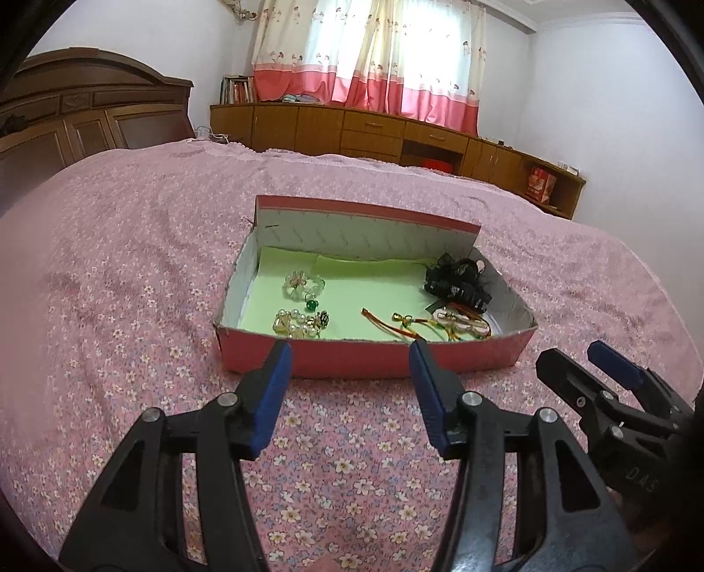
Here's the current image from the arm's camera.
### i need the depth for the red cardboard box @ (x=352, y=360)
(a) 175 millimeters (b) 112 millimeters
(a) 175 millimeters

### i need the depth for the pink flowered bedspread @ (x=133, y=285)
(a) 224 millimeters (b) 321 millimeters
(a) 224 millimeters

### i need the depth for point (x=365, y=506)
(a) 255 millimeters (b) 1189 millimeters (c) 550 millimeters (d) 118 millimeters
(d) 118 millimeters

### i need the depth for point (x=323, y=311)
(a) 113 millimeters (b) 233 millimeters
(b) 233 millimeters

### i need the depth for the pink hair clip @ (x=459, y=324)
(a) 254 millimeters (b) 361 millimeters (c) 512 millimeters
(a) 254 millimeters

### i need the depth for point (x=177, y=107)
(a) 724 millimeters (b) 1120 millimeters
(b) 1120 millimeters

